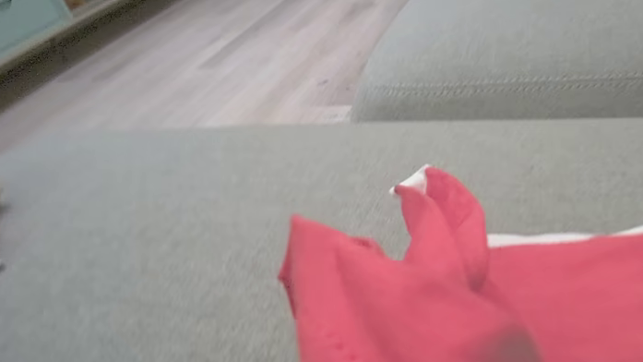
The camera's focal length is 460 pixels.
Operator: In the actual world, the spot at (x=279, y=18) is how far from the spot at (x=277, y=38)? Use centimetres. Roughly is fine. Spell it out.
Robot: twenty-three centimetres
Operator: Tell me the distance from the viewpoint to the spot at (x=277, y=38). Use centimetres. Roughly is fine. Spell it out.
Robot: one hundred eighty-five centimetres
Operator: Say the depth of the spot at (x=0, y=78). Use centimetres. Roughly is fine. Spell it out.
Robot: two hundred forty-two centimetres
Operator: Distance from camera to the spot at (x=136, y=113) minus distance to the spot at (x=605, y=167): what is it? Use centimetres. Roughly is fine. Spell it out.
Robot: one hundred thirty-seven centimetres
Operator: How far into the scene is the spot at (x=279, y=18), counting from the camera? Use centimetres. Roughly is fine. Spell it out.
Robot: two hundred four centimetres
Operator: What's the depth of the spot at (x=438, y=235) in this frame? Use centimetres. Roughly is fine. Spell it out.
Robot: thirteen centimetres
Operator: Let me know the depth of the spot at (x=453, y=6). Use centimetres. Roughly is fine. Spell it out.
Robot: fifty-four centimetres
